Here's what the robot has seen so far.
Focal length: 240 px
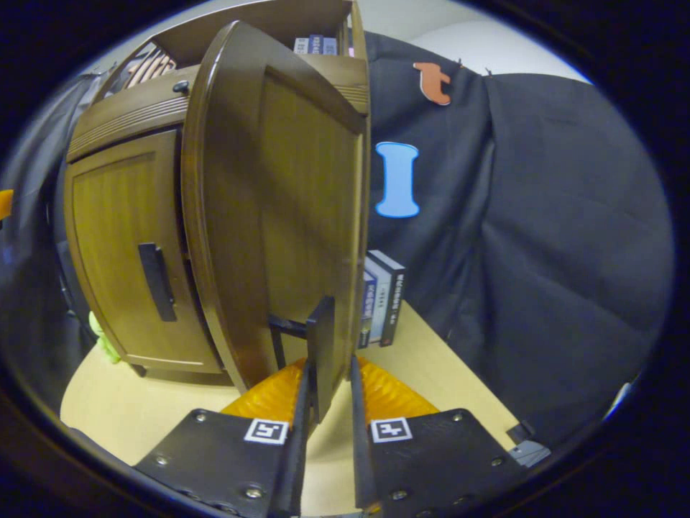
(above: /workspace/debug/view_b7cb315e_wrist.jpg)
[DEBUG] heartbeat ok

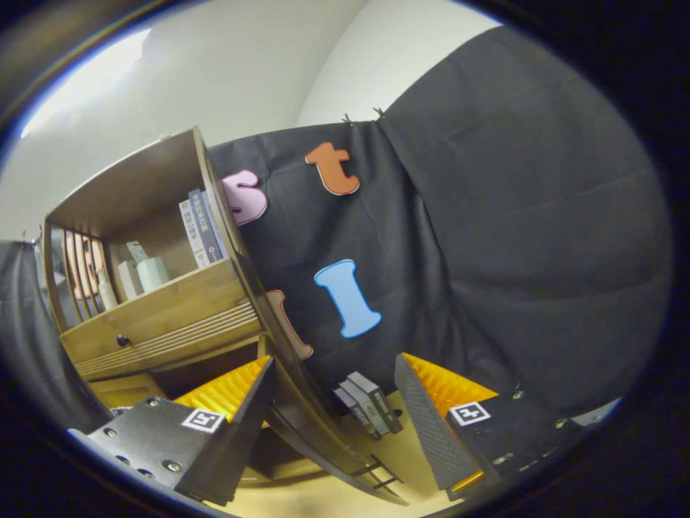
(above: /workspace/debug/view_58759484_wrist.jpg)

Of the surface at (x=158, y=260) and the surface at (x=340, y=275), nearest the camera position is the surface at (x=158, y=260).
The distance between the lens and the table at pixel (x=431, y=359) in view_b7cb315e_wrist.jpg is 541 mm.
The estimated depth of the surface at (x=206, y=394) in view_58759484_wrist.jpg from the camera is 84 mm.
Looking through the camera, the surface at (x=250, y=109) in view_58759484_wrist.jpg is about 1974 mm away.
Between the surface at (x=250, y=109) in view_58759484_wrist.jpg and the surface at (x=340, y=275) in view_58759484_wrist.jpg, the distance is 2597 mm.
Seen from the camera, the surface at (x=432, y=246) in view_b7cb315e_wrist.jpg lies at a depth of 793 mm.
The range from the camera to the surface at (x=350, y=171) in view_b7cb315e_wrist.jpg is 275 mm.
